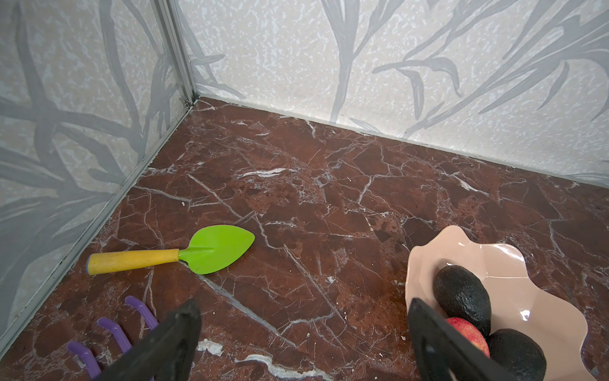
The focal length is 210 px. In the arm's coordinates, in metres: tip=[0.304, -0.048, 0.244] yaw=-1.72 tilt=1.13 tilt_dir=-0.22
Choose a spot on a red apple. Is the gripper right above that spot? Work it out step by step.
Red apple: at (468, 327)
Where the gripper would land: (274, 349)
Gap right in the picture ≈ 0.238 m
Gap up in the picture ≈ 0.016 m
Picture right, in the arm's axes = (cos(yaw), sin(yaw)) = (cos(-1.72), sin(-1.72)) = (-0.149, -0.989)
Picture up, in the arm's axes = (-sin(yaw), cos(yaw)) = (0.989, -0.149)
Move = gap right × picture right + gap up × picture up = 0.238 × (-0.149, -0.989) + 0.016 × (0.989, -0.149) = (-0.020, -0.238) m
Target = tip + move = (0.304, -0.048) + (-0.020, -0.238) = (0.284, -0.286) m
Distance to move = √((-0.020)² + (-0.238)²) = 0.239 m
Lined up (within 0.02 m)? 0.239 ≥ 0.02, so no
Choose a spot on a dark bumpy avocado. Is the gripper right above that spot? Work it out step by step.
Dark bumpy avocado: at (460, 292)
Where the gripper would land: (274, 349)
Gap right in the picture ≈ 0.252 m
Gap up in the picture ≈ 0.055 m
Picture right, in the arm's axes = (cos(yaw), sin(yaw)) = (cos(-1.72), sin(-1.72)) = (-0.149, -0.989)
Picture up, in the arm's axes = (-sin(yaw), cos(yaw)) = (0.989, -0.149)
Move = gap right × picture right + gap up × picture up = 0.252 × (-0.149, -0.989) + 0.055 × (0.989, -0.149) = (0.017, -0.257) m
Target = tip + move = (0.304, -0.048) + (0.017, -0.257) = (0.321, -0.305) m
Distance to move = √(0.017² + (-0.257)²) = 0.258 m
Lined up (within 0.02 m)? 0.258 ≥ 0.02, so no
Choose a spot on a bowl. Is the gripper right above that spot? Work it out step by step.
Bowl: at (527, 310)
Where the gripper would land: (274, 349)
Gap right in the picture ≈ 0.373 m
Gap up in the picture ≈ 0.040 m
Picture right, in the arm's axes = (cos(yaw), sin(yaw)) = (cos(-1.72), sin(-1.72)) = (-0.149, -0.989)
Picture up, in the arm's axes = (-sin(yaw), cos(yaw)) = (0.989, -0.149)
Move = gap right × picture right + gap up × picture up = 0.373 × (-0.149, -0.989) + 0.040 × (0.989, -0.149) = (-0.016, -0.375) m
Target = tip + move = (0.304, -0.048) + (-0.016, -0.375) = (0.288, -0.423) m
Distance to move = √((-0.016)² + (-0.375)²) = 0.375 m
Lined up (within 0.02 m)? 0.375 ≥ 0.02, so no
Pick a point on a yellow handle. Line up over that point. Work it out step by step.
Yellow handle: at (104, 262)
Where the gripper would land: (274, 349)
Gap right in the picture ≈ -0.226 m
Gap up in the picture ≈ 0.085 m
Picture right, in the arm's axes = (cos(yaw), sin(yaw)) = (cos(-1.72), sin(-1.72)) = (-0.149, -0.989)
Picture up, in the arm's axes = (-sin(yaw), cos(yaw)) = (0.989, -0.149)
Move = gap right × picture right + gap up × picture up = -0.226 × (-0.149, -0.989) + 0.085 × (0.989, -0.149) = (0.118, 0.211) m
Target = tip + move = (0.304, -0.048) + (0.118, 0.211) = (0.422, 0.163) m
Distance to move = √(0.118² + 0.211²) = 0.242 m
Already lined up (within 0.02 m)? 0.242 ≥ 0.02, so no
